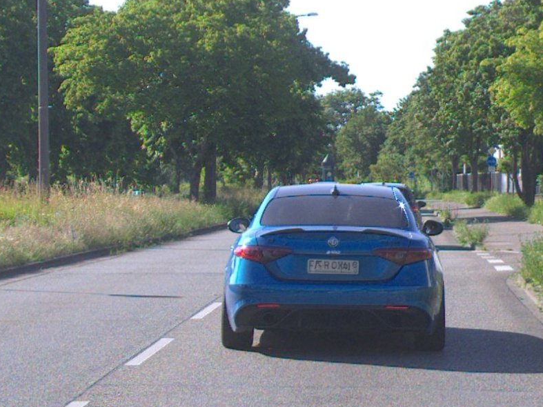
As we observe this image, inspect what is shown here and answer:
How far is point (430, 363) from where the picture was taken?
19103mm

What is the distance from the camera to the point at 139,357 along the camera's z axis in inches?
757

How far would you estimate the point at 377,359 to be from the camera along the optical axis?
63.1 ft

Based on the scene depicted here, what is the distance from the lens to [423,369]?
60.8 ft

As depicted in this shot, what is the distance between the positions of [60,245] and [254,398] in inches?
955

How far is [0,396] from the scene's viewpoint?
15938 millimetres

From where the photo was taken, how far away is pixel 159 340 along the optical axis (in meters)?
21.1

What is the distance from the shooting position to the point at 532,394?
16529 millimetres

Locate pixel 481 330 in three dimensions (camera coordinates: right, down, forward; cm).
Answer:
(206, 123, 2304)

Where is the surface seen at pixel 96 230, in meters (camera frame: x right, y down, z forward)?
(-3.25, 0.51, 43.95)

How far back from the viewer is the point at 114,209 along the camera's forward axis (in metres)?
51.5

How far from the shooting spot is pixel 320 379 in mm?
17508

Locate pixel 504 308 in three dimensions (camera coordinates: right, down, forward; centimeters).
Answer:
(262, 117, 2658)
